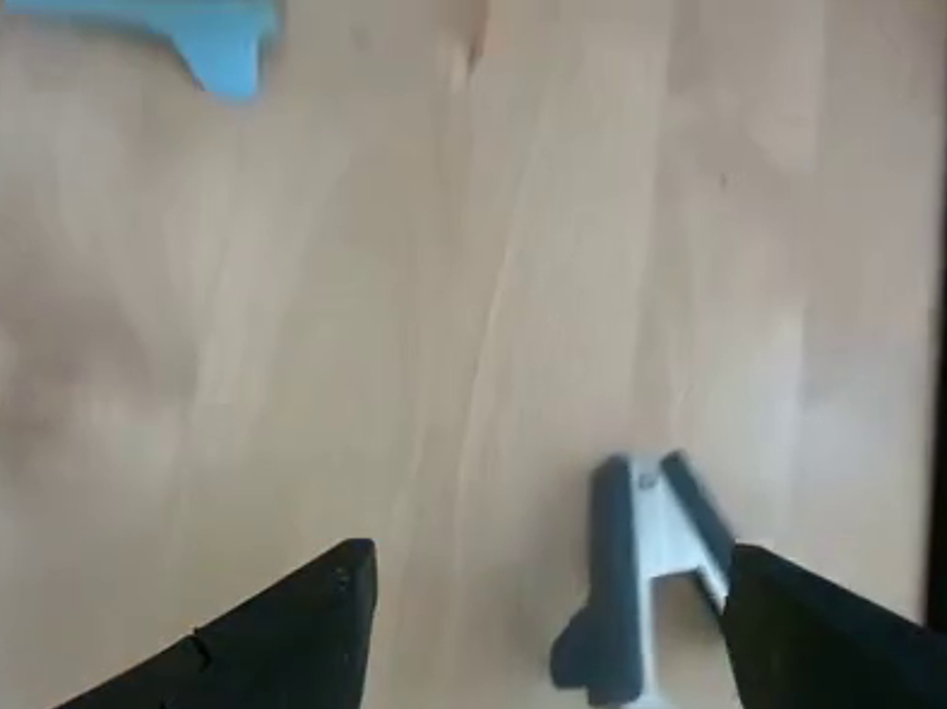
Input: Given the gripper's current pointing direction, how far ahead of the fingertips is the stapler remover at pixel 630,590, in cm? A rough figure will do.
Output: about 4 centimetres
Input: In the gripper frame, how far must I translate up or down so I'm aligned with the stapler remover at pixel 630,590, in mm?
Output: 27 millimetres down
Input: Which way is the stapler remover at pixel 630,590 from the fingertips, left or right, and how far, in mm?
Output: 22 millimetres right
